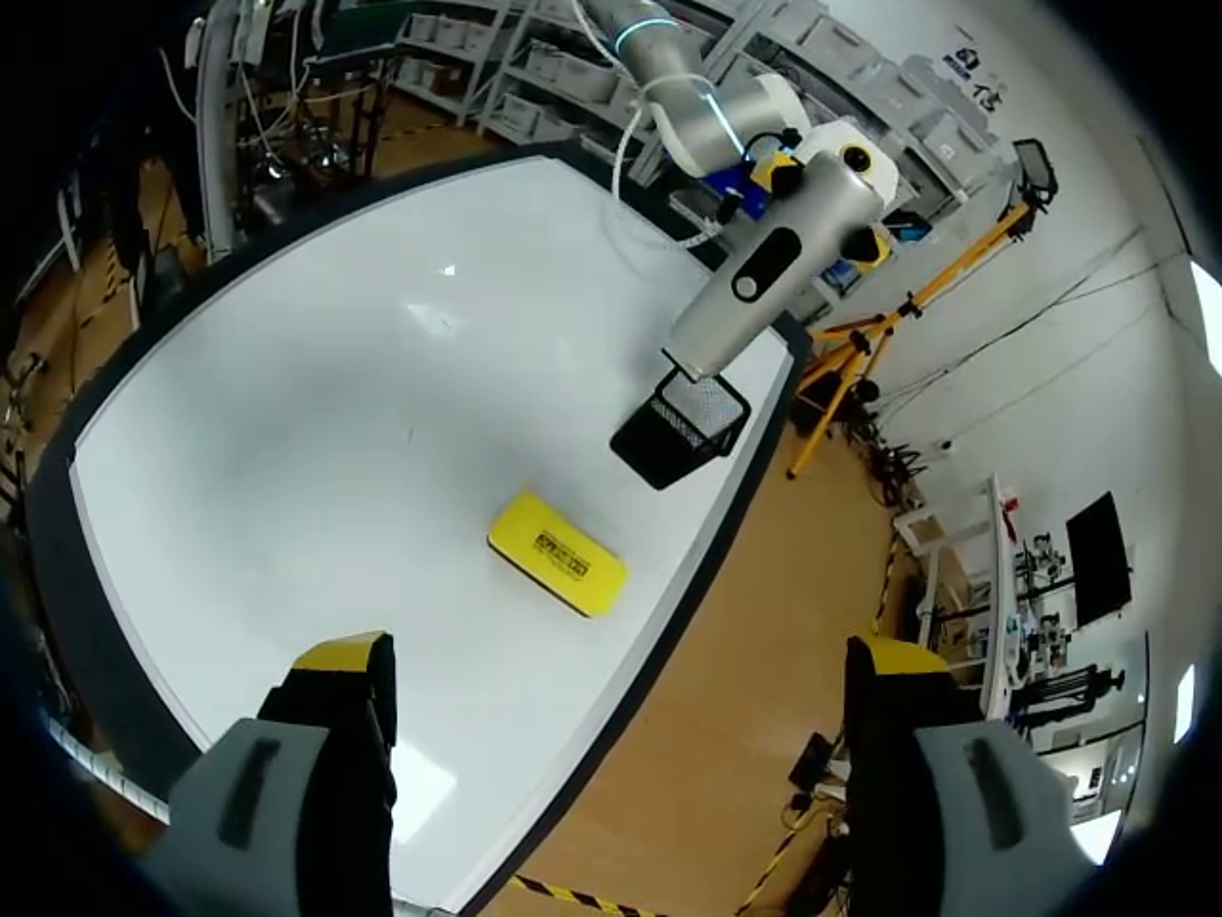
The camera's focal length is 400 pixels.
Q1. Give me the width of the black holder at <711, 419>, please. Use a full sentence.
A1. The black holder at <711, 419> measures 7.1 centimetres across.

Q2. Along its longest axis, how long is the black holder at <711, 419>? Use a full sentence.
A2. The estimated length of the black holder at <711, 419> is 11.9 centimetres.

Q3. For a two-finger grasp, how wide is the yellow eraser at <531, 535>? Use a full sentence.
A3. Width-wise, the yellow eraser at <531, 535> comes in at 5.1 centimetres.

